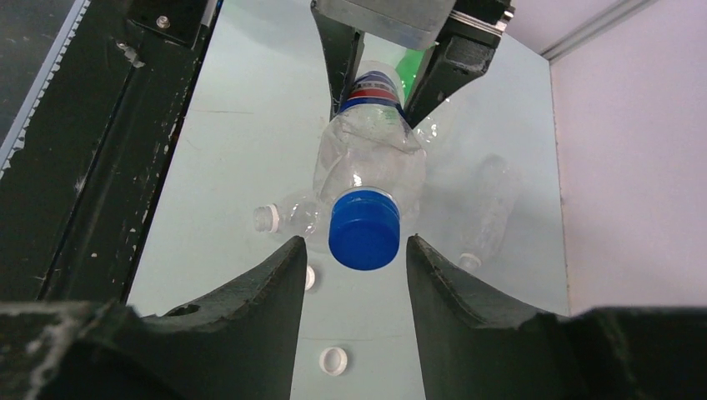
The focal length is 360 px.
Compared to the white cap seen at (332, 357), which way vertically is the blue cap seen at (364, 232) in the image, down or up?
up

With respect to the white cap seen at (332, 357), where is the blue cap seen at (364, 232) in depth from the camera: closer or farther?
closer

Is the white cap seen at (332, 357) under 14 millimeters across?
no

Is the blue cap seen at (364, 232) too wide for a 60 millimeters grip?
no

